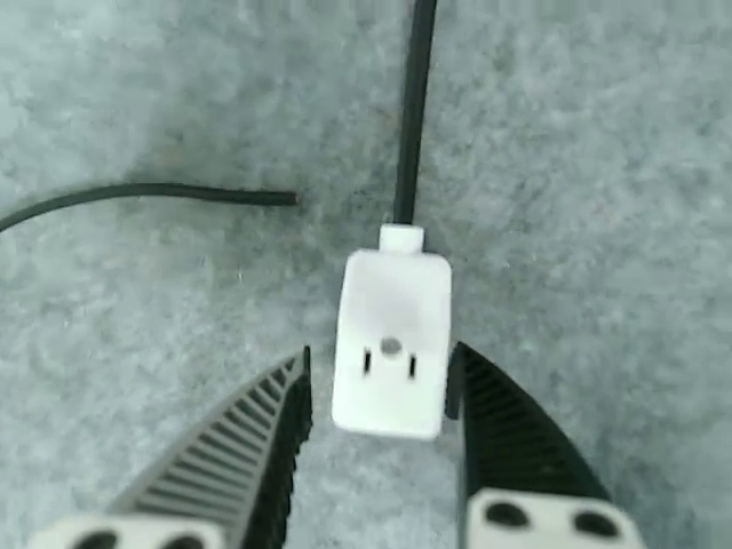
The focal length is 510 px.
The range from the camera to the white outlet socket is 134mm.
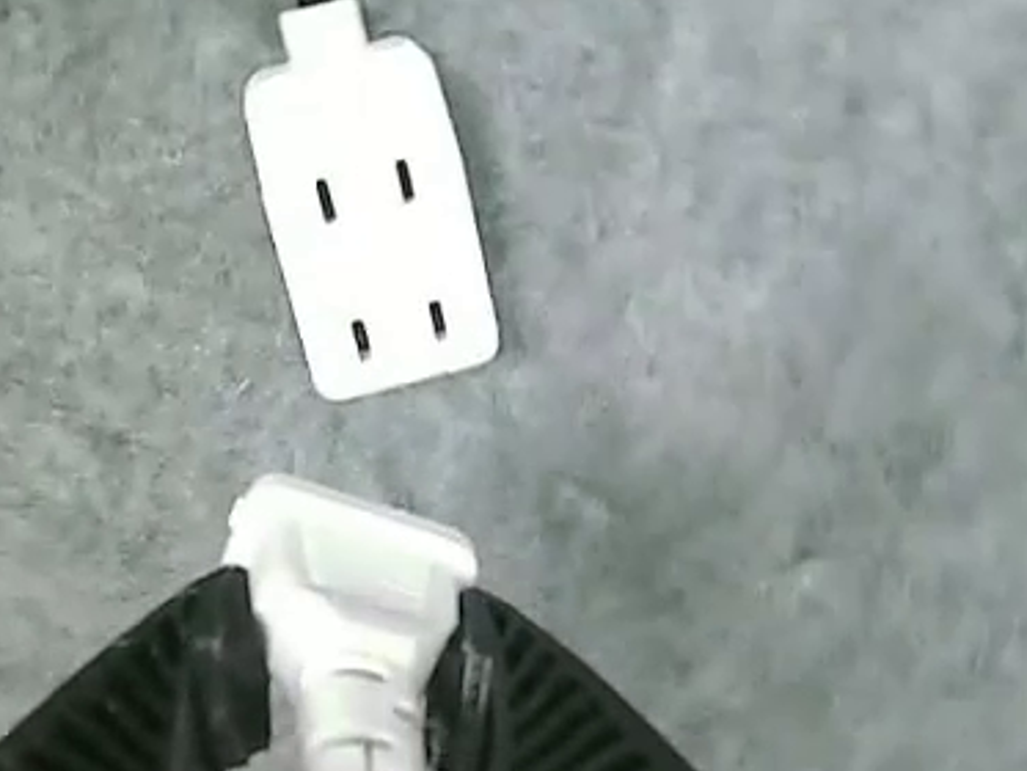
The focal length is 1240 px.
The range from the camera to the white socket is 187mm.
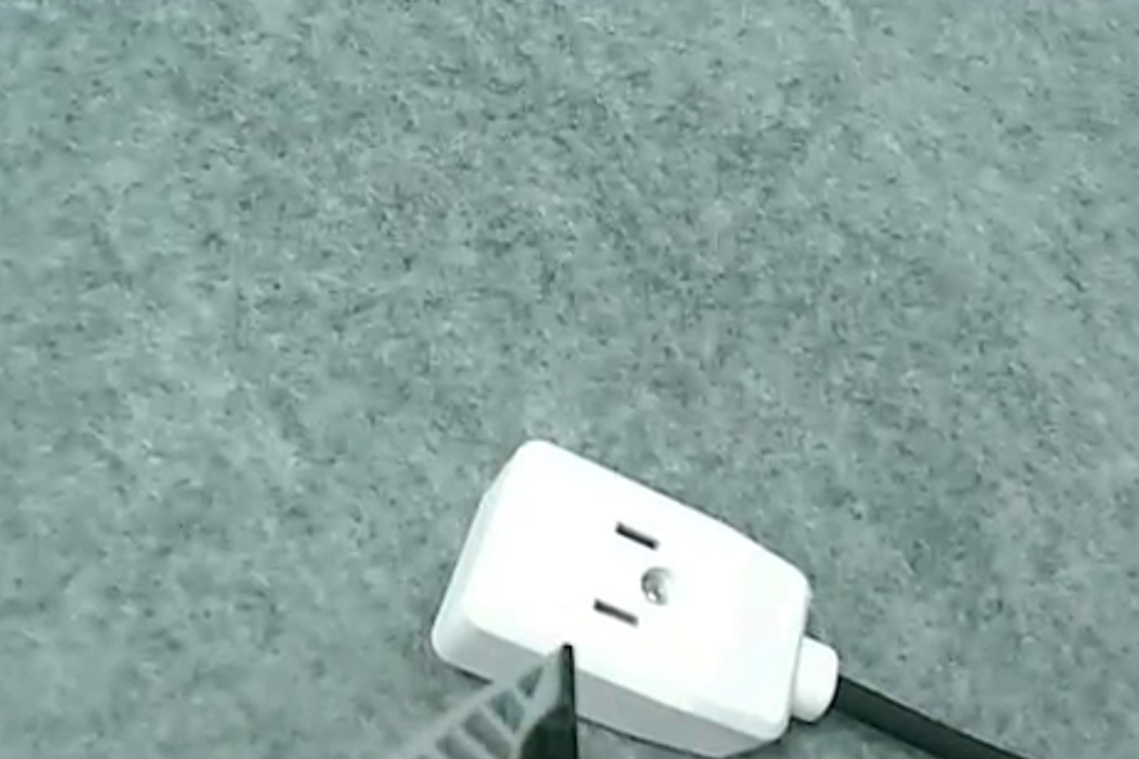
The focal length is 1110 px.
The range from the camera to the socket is 154mm.
